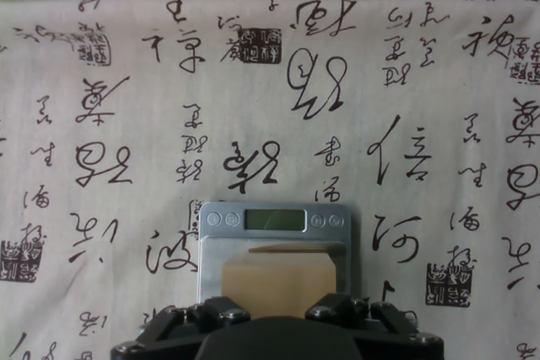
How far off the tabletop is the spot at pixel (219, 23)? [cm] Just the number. 2.8
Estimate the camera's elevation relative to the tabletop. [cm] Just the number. 32.1
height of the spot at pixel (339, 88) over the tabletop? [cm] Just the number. 0.0
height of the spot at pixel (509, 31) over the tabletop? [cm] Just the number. 1.6
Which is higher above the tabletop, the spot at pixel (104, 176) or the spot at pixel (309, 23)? spot at pixel (309, 23)
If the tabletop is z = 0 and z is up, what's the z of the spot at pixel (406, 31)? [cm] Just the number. 1.6
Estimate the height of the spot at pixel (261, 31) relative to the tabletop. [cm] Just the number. 1.6
